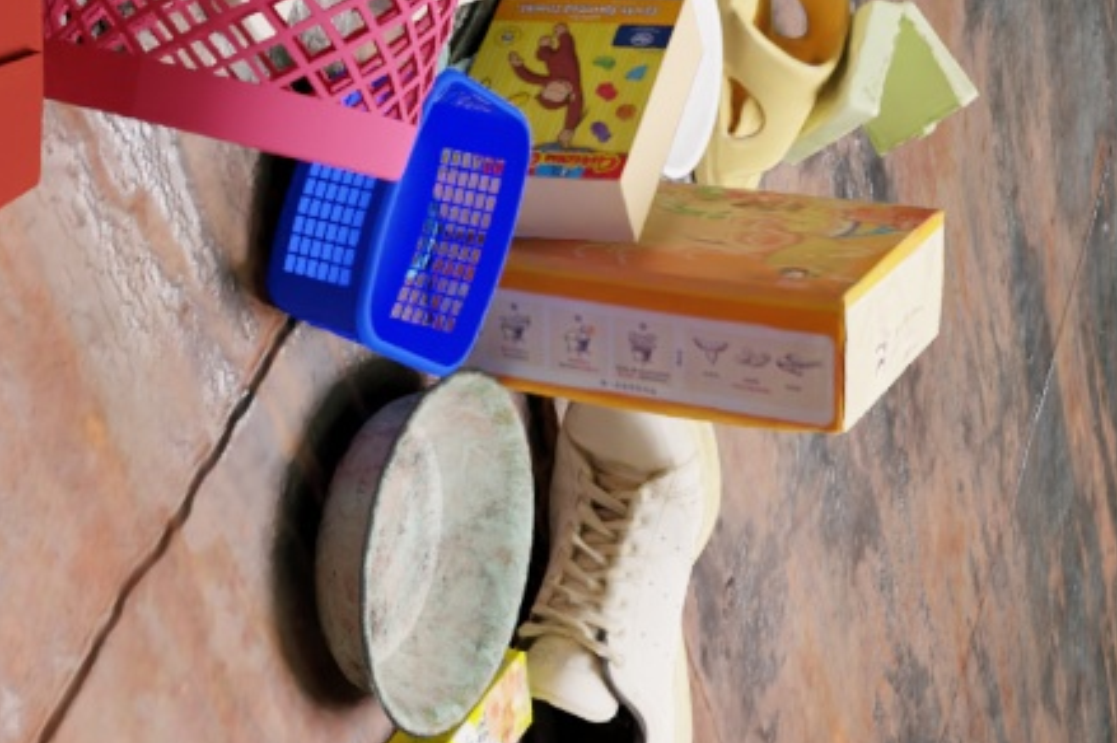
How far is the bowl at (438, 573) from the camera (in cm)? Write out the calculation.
Endpoints: (460, 373), (413, 735)
Real span ~ 15.8 cm
Span in pixels = sqrt((460 - 413)**2 + (735 - 373)**2) = 365 px
Focal length ~ 2330 px
Distance from the camera = focal length * real span / span in pixels = 2330 * 15.8 / 365 = 100.9 cm
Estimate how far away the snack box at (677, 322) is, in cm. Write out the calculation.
Endpoints: (499, 281), (937, 326)
Real span ~ 20.1 cm
Span in pixels = sqrt((937 - 499)**2 + (326 - 281)**2) = 440 px
Distance from the camera = focal length * real span / span in pixels = 2330 * 20.1 / 440 = 106.4 cm
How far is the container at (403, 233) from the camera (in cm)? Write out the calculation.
Endpoints: (457, 69), (352, 342)
Real span ~ 11.8 cm
Span in pixels = sqrt((457 - 352)**2 + (342 - 69)**2) = 292 px
Distance from the camera = focal length * real span / span in pixels = 2330 * 11.8 / 292 = 94.2 cm
